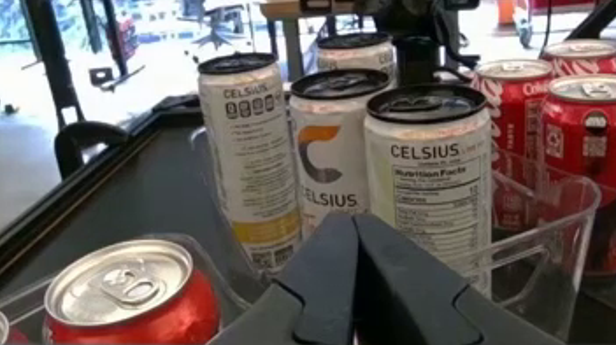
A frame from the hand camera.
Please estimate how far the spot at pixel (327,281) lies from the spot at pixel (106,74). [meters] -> 3.906 m
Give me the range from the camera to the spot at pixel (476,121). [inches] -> 11.2 in
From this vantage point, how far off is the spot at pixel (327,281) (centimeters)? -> 7.6 cm
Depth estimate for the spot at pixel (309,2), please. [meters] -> 0.546 m
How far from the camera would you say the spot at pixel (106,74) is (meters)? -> 3.687 m
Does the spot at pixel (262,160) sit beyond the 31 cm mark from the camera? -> Yes
